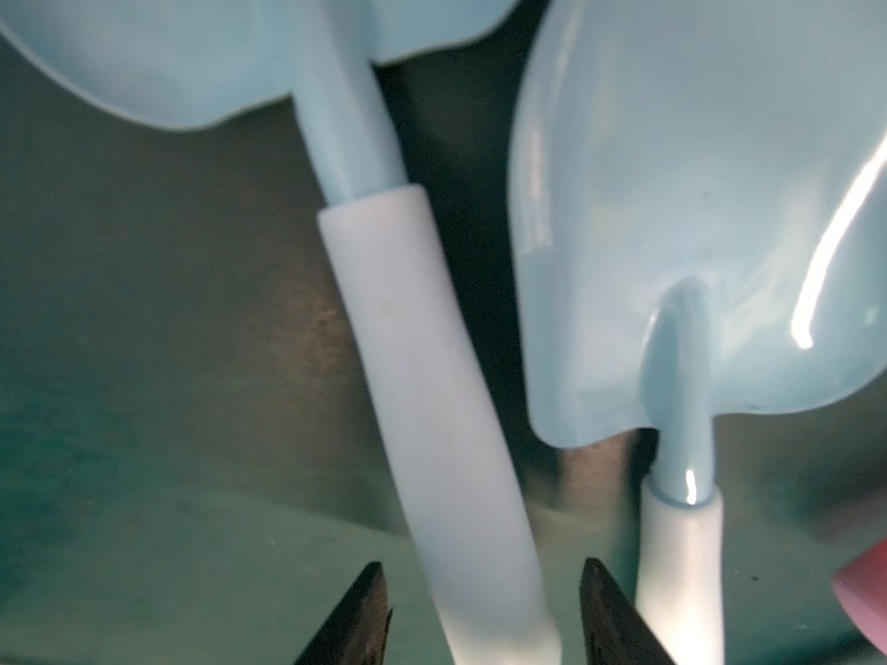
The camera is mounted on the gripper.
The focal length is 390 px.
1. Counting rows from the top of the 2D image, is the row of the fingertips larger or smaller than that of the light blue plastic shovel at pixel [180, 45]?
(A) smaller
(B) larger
(B)
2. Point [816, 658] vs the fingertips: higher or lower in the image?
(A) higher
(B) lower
(B)
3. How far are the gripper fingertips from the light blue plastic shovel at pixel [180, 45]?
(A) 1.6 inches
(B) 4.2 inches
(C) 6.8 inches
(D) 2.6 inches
(B)
